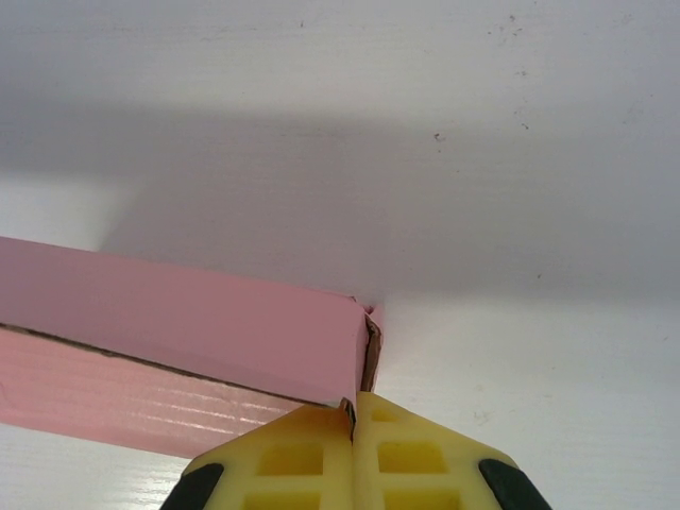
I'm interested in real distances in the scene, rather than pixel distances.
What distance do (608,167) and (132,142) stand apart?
9.48 inches

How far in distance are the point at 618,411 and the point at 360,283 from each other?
0.427 feet

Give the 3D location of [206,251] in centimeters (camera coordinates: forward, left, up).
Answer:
(21.0, 6.9, 0.2)

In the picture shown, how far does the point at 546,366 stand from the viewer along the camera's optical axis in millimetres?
190

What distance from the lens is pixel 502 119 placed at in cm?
20.3

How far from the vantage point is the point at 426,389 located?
193 millimetres

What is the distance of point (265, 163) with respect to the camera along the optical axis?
21.2 cm

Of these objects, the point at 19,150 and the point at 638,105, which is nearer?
the point at 638,105

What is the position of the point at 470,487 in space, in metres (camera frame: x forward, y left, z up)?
(0.058, -0.018, -0.033)

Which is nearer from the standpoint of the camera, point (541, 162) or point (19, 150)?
point (541, 162)

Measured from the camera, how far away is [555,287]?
19.3 cm

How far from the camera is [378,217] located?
0.204m

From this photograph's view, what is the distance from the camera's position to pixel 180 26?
8.82 inches

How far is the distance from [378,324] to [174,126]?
0.148 m

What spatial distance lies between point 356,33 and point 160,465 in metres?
0.238

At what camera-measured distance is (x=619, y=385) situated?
186 mm

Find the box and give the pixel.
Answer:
[181, 313]

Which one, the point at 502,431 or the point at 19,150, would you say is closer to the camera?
the point at 502,431
